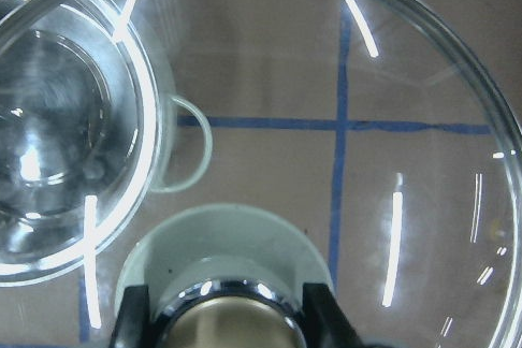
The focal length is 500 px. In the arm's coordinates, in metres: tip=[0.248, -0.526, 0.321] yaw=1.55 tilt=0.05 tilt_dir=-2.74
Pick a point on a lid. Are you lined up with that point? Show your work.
Lid: at (363, 127)
Going straight down, the gripper lands at: (224, 311)
Offset right in the image ~ 0.147 m
Offset up in the image ~ 0.040 m
Image right, in the arm's axes = (cos(yaw), sin(yaw)) = (cos(1.55), sin(1.55)) = (0.021, 1.000)
Image up, in the arm's axes = (-sin(yaw), cos(yaw)) = (-1.000, 0.021)
Move = offset right * image right + offset up * image up = 0.147 * (0.021, 1.000) + 0.040 * (-1.000, 0.021) = (-0.037, 0.148) m
New position = tip + move = (0.248, -0.526) + (-0.037, 0.148) = (0.211, -0.378) m
Distance to move = sqrt((-0.037)**2 + 0.148**2) = 0.153 m
Lined up (within 0.02 m)? 0.153 >= 0.02, so no
